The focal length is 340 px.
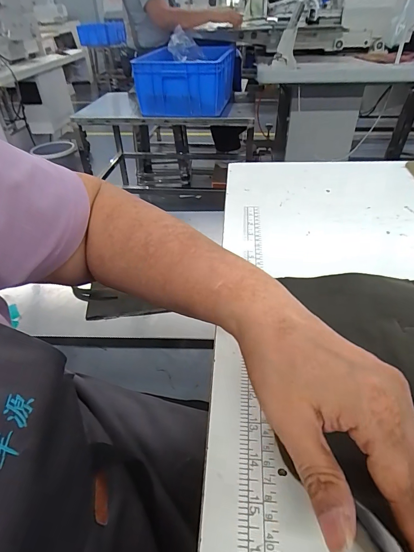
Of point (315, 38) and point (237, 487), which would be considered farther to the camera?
point (315, 38)

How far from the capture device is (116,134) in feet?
6.404

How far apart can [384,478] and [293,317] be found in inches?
3.52

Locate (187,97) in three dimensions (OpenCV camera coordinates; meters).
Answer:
(-0.080, -0.751, 1.422)

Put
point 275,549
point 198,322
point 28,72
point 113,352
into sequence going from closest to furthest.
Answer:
point 275,549
point 198,322
point 113,352
point 28,72

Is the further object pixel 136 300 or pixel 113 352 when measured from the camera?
pixel 113 352

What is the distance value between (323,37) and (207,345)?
1766mm

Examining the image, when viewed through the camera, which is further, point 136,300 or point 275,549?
point 136,300

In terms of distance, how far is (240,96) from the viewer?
69.21 inches

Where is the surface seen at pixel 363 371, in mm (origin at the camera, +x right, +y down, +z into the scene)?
(82, 50, 178)

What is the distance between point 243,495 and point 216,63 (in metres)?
1.428

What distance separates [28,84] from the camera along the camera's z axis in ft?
6.637

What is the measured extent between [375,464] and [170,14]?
1.951m

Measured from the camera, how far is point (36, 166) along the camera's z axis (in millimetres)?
269

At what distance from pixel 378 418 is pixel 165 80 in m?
1.488

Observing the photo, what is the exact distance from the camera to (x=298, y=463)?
0.569ft

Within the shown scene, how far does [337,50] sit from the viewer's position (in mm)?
1756

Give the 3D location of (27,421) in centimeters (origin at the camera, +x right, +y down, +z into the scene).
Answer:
(-10.7, 8.7, 20.2)

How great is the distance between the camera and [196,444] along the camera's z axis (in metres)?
0.413

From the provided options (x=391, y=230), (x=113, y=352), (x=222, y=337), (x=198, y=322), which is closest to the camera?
(x=222, y=337)

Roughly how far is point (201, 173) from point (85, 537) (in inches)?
93.40

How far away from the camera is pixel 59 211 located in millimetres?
273

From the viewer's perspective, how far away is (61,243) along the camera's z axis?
0.282 meters
